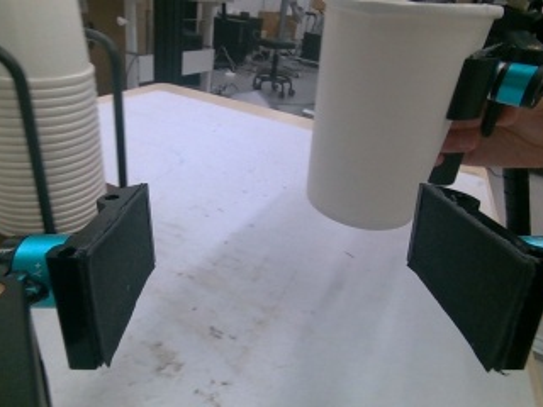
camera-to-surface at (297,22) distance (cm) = 441.8
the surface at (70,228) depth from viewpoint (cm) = 23.1
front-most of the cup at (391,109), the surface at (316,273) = cup at (391,109)
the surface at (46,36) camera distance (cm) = 18.0
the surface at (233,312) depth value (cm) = 21.6
